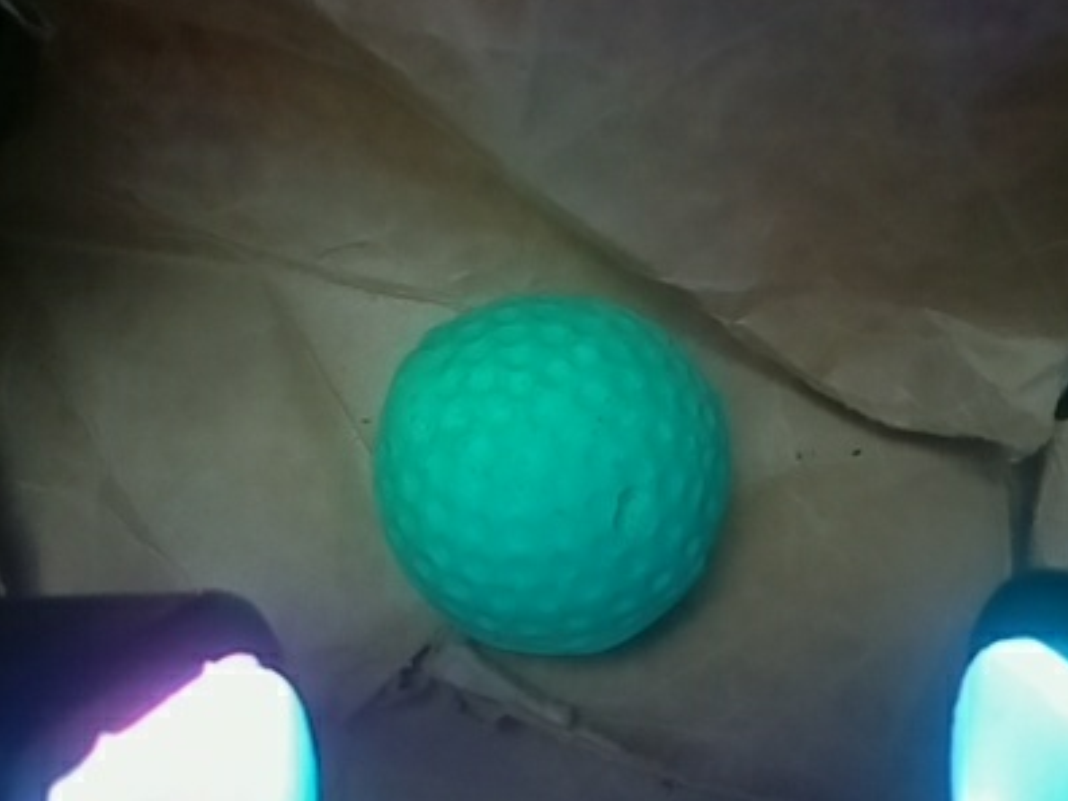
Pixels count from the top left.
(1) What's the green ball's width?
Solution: around 36mm
